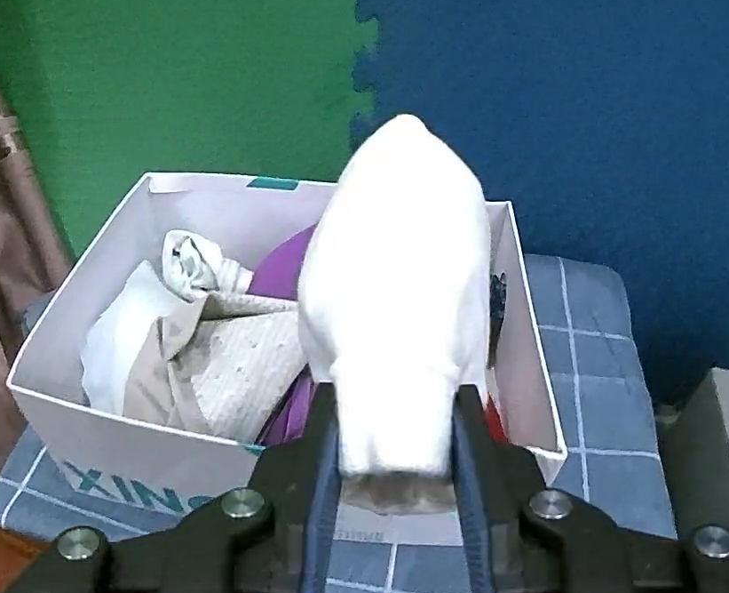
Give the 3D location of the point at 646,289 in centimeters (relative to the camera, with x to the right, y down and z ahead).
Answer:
(32.0, -0.4, 56.2)

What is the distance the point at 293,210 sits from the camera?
414 mm

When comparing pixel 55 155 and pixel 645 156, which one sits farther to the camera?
pixel 55 155

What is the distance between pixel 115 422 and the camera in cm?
24.0

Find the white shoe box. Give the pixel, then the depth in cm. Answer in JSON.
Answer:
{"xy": [66, 341], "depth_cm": 30.4}

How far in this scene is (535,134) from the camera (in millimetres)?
492

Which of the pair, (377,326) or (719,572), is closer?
(719,572)

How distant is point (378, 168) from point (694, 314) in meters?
0.58

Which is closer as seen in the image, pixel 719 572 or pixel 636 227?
pixel 719 572

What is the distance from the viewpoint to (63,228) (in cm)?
72.1

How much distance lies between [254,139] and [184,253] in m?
0.25

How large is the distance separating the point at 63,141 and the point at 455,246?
0.71m

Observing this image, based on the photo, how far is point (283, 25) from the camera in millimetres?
493

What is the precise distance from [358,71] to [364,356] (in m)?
0.45

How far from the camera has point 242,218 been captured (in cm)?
42.1

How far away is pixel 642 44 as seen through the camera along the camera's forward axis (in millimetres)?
402

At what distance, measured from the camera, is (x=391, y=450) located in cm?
10.7

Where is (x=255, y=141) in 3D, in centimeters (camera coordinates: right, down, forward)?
(-12.4, -17.1, 58.6)
